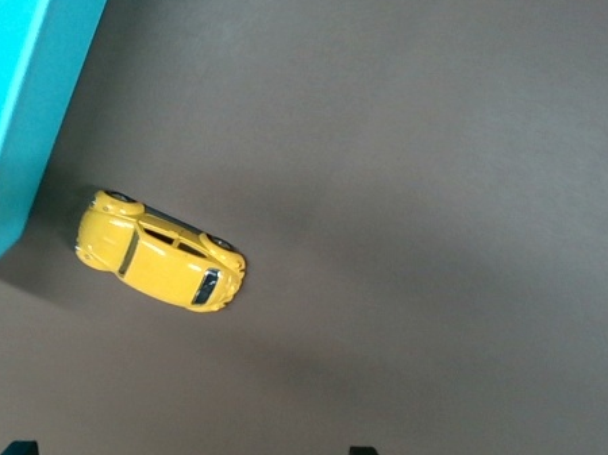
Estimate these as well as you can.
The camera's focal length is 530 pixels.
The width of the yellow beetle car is 5cm.
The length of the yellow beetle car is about 11cm.
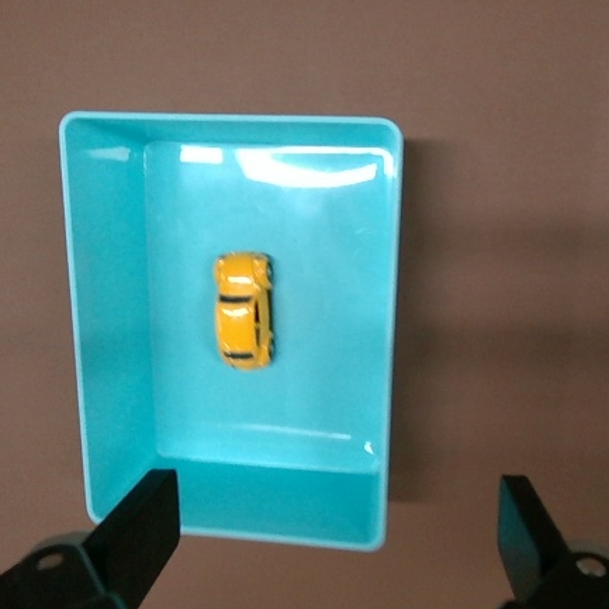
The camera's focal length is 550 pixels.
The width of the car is 5cm.
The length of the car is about 10cm.
